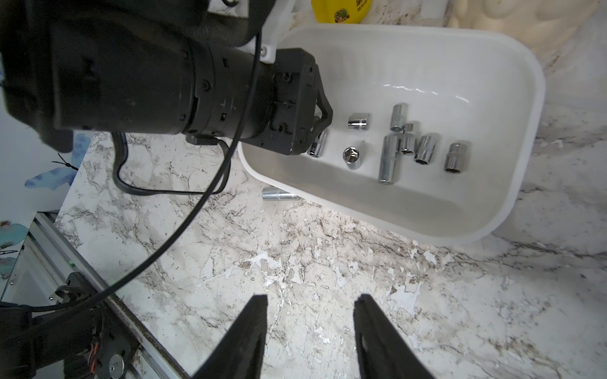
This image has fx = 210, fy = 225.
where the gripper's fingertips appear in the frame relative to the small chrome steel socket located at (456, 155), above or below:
Below.
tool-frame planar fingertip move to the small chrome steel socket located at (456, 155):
Right by 0.144 m and up by 0.023 m.
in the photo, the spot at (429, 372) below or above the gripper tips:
Below.
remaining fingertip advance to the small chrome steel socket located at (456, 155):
0.134 m.
